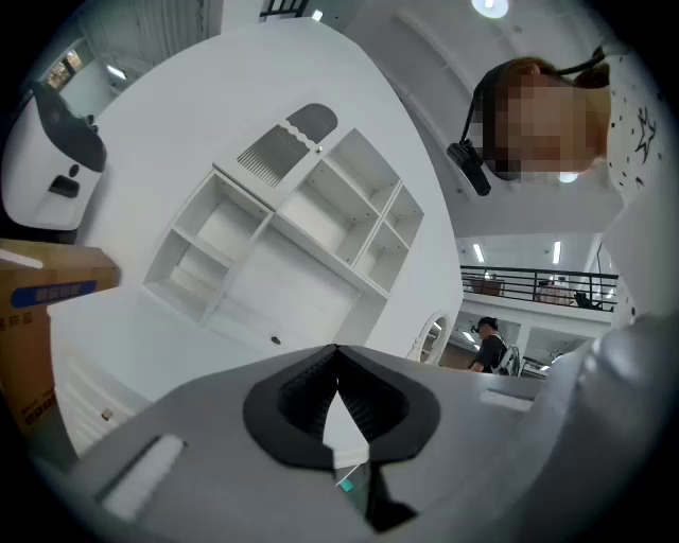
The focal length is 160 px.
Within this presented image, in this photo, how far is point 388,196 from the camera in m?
0.813

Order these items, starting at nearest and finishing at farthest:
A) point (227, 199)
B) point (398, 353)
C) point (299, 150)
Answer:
point (299, 150) < point (227, 199) < point (398, 353)

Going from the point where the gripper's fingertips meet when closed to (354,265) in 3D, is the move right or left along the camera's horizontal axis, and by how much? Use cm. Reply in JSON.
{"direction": "right", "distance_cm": 6.1}

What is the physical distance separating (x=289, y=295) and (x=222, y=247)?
0.409 metres

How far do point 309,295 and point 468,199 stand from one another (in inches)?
218.34

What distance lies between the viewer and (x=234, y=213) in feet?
2.167

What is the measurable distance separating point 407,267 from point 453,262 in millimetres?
981

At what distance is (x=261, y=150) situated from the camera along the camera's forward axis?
47.8 centimetres

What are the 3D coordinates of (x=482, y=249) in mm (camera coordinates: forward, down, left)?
(4289, -635, -4775)

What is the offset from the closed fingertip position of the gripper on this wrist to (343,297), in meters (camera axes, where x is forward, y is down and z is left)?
(0.875, 0.127, -0.015)

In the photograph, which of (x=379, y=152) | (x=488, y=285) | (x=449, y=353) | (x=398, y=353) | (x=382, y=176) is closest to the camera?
(x=379, y=152)

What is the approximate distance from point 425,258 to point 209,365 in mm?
1612

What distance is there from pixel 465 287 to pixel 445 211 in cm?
351.4

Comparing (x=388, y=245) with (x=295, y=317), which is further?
(x=388, y=245)

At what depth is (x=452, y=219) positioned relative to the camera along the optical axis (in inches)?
181.04

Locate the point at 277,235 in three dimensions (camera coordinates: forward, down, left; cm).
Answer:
(78.2, -16.9, 31.9)

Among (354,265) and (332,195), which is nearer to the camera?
(354,265)

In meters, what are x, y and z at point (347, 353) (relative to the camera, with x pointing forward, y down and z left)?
(0.094, 0.054, -0.005)

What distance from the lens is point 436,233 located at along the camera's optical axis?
147.8 centimetres

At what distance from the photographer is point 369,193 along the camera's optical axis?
1010mm

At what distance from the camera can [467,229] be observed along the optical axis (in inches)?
167.46

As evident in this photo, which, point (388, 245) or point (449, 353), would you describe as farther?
point (449, 353)

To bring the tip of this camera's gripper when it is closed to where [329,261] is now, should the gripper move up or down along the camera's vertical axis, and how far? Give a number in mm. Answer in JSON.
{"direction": "up", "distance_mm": 89}

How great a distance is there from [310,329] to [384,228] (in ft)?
2.325

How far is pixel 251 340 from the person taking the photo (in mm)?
601

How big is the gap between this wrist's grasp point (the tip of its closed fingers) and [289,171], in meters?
0.630

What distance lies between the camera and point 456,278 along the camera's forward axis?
1.817 metres
